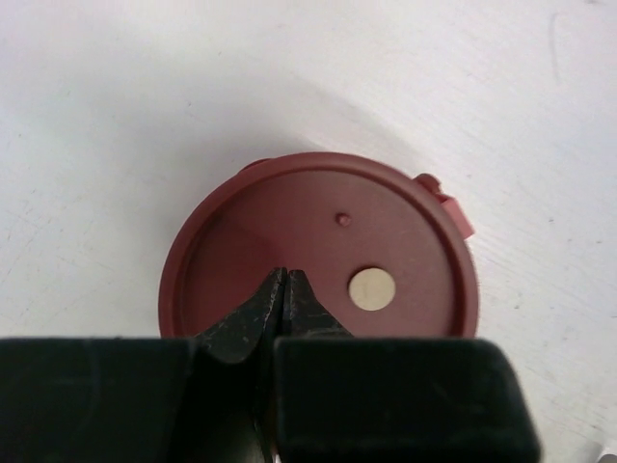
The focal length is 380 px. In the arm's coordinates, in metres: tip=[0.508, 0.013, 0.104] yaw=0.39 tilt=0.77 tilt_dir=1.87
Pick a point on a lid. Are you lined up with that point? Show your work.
Lid: at (333, 216)
Going straight down, the gripper lands at: (285, 266)
Gap right in the image ~ 0.021 m
Gap up in the image ~ 0.023 m
Image right, in the arm's axes = (cos(yaw), sin(yaw)) = (cos(0.39), sin(0.39)) = (0.925, 0.380)
Image up, in the arm's axes = (-sin(yaw), cos(yaw)) = (-0.380, 0.925)
Move = gap right * image right + gap up * image up = 0.021 * (0.925, 0.380) + 0.023 * (-0.380, 0.925) = (0.011, 0.029) m
New position = tip + move = (0.508, 0.013) + (0.011, 0.029) = (0.519, 0.042) m
Length of the move = sqrt(0.011**2 + 0.029**2) = 0.031 m
Lined up (within 0.02 m)? 0.031 >= 0.02, so no
